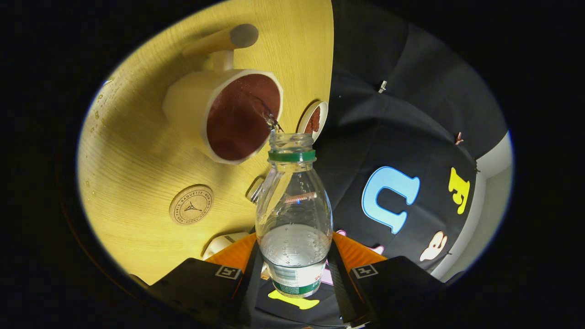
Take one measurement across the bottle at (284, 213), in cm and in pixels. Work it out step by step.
Real size ≈ 5.4 cm
Opposite edges: (256, 212), (332, 217)
Size in pixels = sqrt((332 - 256)^2 + (217 - 212)^2) = 76 px
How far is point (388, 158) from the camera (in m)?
0.66
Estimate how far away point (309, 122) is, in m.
0.49
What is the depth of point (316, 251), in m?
0.09
